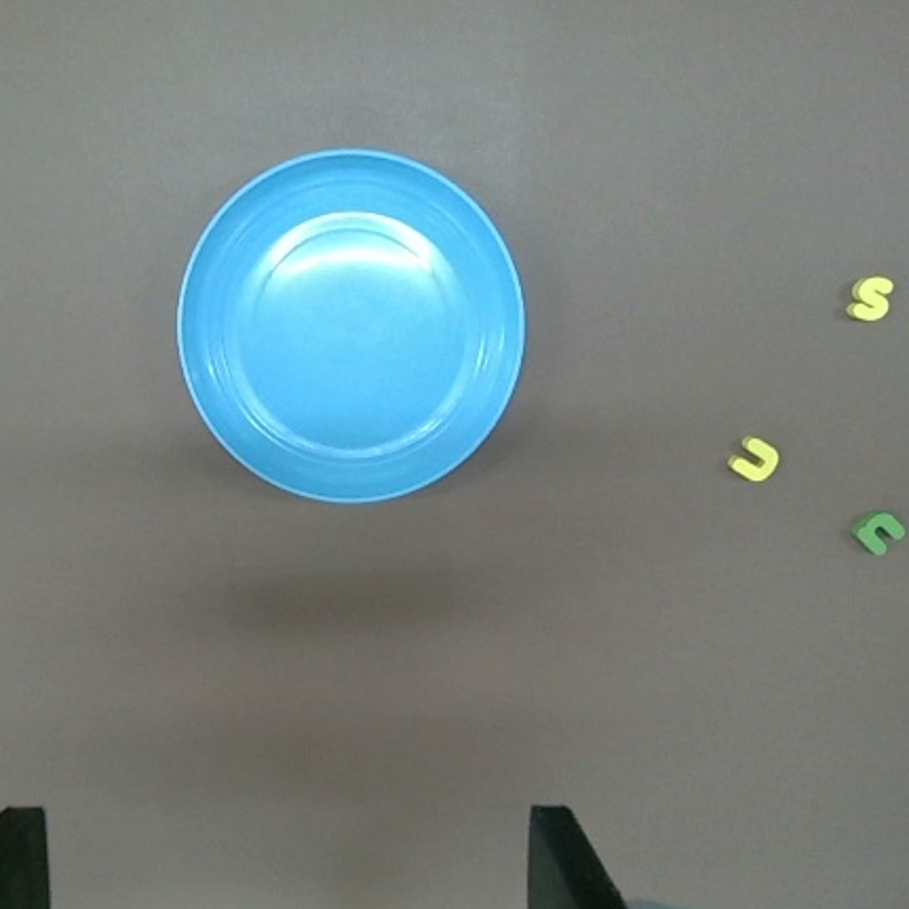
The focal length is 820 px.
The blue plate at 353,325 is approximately 200 millimetres in width.
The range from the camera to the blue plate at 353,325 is 485 millimetres.
